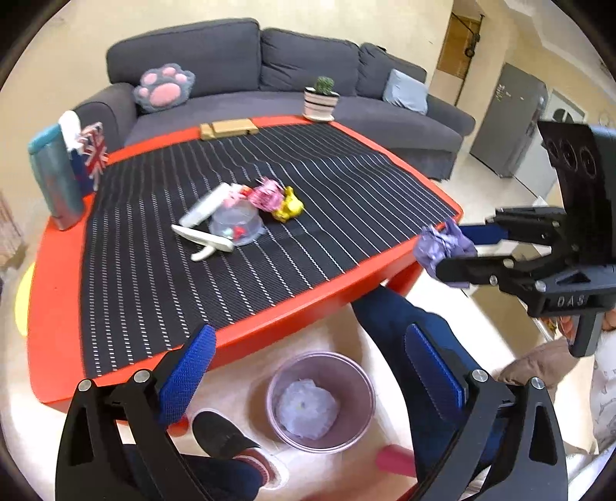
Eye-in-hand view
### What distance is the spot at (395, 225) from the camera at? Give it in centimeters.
Roughly 31.6 cm

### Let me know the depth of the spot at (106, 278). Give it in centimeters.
Roughly 18.7 cm

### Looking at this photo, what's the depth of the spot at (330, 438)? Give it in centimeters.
Roughly 42.8 cm

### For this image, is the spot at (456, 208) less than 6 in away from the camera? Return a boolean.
False

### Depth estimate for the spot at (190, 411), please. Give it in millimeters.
Roughly 473 mm

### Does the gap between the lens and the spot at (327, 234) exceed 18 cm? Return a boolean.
True

